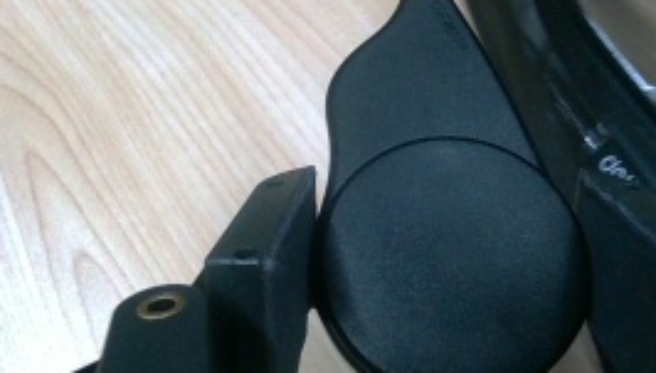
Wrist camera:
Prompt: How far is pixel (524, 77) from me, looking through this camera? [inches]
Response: The camera is separated from pixel (524, 77) by 6.3in.

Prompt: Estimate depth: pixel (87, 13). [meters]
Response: Pixel (87, 13) appears at a camera distance of 0.252m.

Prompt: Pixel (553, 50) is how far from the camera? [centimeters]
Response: The distance between the lens and pixel (553, 50) is 14.5cm.

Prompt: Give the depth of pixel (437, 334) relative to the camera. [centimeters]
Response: Pixel (437, 334) has a depth from the camera of 8.3cm.

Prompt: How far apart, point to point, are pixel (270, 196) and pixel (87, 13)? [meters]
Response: The vector from pixel (270, 196) to pixel (87, 13) has a length of 0.205m.

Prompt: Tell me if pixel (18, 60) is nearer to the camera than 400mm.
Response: yes

